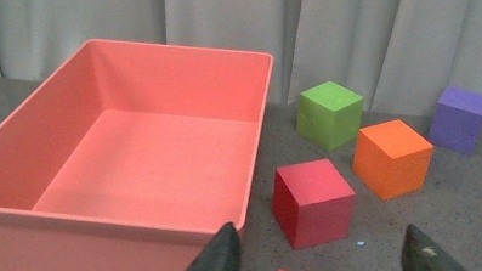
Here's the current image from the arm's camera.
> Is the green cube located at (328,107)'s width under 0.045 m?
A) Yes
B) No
B
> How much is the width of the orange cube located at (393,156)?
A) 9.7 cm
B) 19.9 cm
A
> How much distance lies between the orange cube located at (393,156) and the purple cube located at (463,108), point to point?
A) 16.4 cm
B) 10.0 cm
A
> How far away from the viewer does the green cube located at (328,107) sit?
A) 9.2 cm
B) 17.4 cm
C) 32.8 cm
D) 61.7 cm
D
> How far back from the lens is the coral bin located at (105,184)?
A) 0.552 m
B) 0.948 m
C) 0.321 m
A
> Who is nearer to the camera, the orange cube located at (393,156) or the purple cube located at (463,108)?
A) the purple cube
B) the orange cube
B
